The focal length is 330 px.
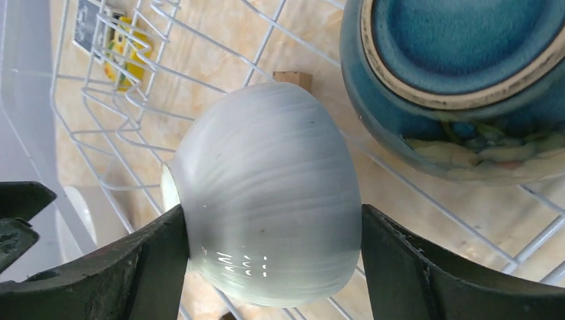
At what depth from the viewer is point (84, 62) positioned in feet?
1.505

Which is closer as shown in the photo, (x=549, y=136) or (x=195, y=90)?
(x=549, y=136)

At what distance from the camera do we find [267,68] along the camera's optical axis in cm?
25.9

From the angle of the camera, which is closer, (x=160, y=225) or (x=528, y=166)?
(x=528, y=166)

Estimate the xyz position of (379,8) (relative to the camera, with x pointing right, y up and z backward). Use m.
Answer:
(0.031, 0.049, -0.108)

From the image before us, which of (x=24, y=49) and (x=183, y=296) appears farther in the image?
(x=24, y=49)

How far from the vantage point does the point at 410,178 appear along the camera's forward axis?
0.648 feet

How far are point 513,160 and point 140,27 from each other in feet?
1.236

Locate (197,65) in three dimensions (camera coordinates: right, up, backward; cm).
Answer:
(-7.9, 8.8, -31.0)

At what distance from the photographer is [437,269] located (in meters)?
0.077

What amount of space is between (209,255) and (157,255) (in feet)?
0.122

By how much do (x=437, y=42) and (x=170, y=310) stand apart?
0.123m

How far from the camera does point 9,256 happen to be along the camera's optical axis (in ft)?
0.434

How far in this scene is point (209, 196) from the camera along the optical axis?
135 mm

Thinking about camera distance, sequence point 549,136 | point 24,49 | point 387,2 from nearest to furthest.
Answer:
point 549,136
point 387,2
point 24,49

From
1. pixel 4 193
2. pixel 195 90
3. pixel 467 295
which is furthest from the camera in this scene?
pixel 195 90

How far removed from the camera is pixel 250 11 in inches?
10.47

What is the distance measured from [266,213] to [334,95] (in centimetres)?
12.3

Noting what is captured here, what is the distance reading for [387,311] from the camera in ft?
0.355

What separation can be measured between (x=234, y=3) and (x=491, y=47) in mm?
232

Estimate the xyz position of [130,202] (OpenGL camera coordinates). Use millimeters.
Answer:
(-188, -52, -408)

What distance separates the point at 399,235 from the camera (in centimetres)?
10.4

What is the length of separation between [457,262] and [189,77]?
0.930 ft
